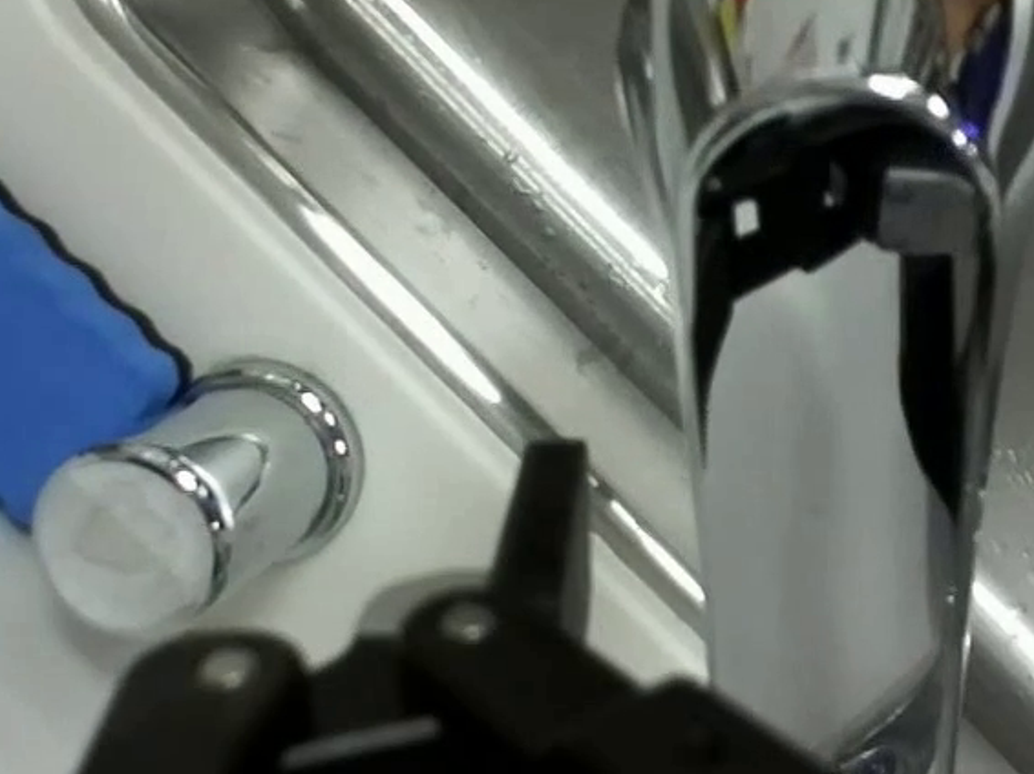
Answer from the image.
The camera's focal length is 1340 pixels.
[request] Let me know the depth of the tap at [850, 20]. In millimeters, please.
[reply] 148 mm.
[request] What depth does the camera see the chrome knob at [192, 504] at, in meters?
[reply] 0.28 m.
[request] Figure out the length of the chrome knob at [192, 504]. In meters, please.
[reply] 0.08 m.
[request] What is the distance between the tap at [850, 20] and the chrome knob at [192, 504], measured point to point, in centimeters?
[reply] 20 cm.
